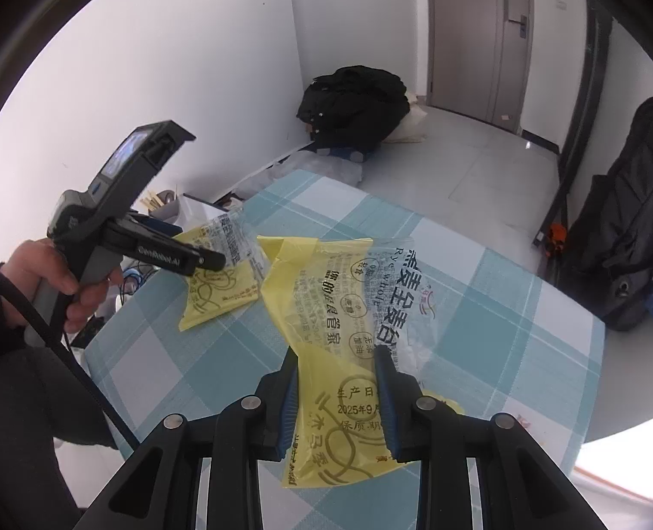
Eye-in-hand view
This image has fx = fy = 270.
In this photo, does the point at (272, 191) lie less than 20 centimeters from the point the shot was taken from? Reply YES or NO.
NO
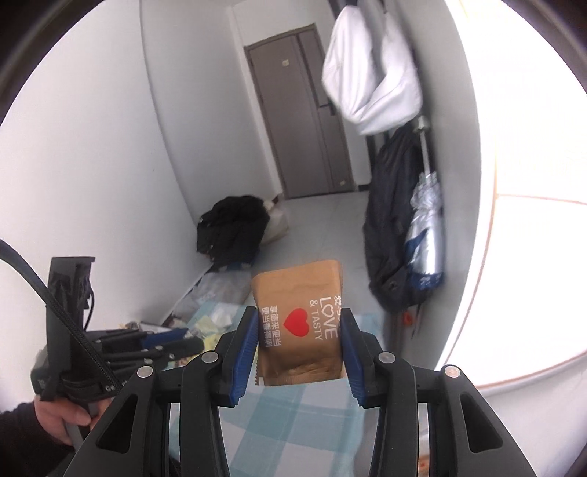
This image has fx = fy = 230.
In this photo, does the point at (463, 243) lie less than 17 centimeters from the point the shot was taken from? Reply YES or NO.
NO
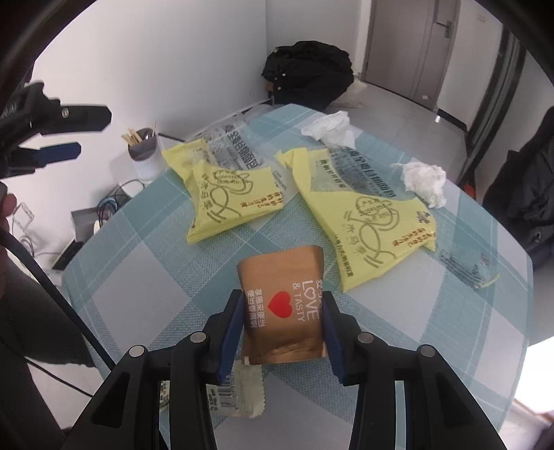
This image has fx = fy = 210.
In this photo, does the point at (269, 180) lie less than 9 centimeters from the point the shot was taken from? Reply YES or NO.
NO
